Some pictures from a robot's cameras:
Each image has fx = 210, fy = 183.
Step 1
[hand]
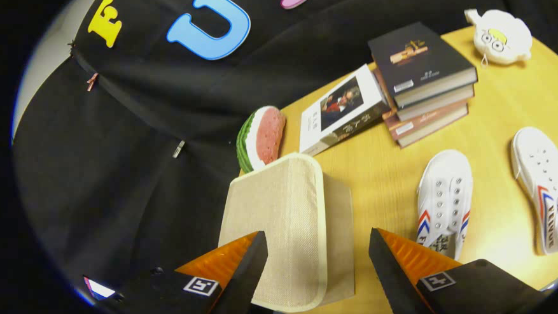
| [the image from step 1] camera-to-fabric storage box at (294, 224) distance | 0.268 m |
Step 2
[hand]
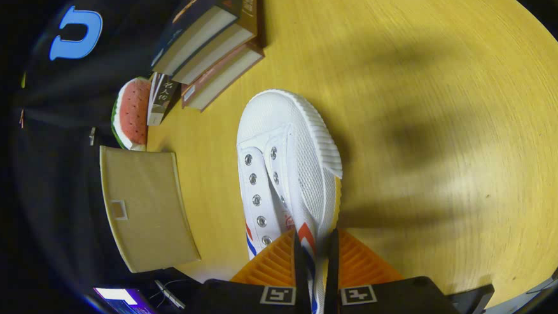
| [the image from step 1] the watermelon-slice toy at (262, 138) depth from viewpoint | 0.645 m |
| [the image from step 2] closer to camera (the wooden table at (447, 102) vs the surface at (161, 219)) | The wooden table at (447, 102) |
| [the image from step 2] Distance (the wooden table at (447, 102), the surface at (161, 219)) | 0.494 m |
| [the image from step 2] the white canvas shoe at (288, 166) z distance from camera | 0.129 m |
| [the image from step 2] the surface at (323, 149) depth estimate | 0.124 m |
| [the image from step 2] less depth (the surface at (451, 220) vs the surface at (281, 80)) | The surface at (451, 220) |
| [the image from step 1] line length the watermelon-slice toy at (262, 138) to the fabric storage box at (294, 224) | 0.420 m |
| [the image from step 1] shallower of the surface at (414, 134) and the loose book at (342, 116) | The surface at (414, 134) |
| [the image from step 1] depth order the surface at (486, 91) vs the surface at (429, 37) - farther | The surface at (429, 37) |
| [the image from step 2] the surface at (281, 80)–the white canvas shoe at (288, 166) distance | 0.172 m |
